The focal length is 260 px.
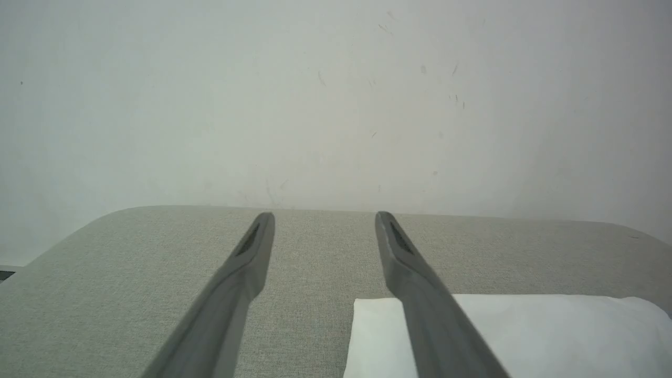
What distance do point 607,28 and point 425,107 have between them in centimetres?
38.8

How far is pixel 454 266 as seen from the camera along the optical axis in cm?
31.9

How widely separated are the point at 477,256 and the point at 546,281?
3.06 inches

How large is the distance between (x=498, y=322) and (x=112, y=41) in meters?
0.755

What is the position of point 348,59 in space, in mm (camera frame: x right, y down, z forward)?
(29, -240, 503)

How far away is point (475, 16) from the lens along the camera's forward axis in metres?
0.469

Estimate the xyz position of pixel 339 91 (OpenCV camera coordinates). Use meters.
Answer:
(0.012, -0.187, 0.529)

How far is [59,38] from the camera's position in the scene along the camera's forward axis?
48.2cm

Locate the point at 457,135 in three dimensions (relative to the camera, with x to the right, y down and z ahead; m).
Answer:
(0.272, -0.103, 0.569)

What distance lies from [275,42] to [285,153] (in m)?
0.224

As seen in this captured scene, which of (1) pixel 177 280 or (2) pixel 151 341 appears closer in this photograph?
(2) pixel 151 341

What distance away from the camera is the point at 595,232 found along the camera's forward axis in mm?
415

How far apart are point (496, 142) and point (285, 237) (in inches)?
20.01

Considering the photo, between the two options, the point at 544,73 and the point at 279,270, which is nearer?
the point at 279,270

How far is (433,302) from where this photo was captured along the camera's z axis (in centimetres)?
6.3

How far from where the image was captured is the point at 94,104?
1.775 ft

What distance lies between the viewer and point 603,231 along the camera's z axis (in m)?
0.421

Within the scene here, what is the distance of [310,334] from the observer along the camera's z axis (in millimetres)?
231

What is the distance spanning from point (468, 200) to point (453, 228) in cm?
27.4

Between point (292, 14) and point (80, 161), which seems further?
point (80, 161)

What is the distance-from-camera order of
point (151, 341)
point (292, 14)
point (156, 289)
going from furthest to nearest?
point (292, 14) > point (156, 289) > point (151, 341)

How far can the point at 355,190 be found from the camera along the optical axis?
626 mm

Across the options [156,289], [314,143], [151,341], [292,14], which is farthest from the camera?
[314,143]
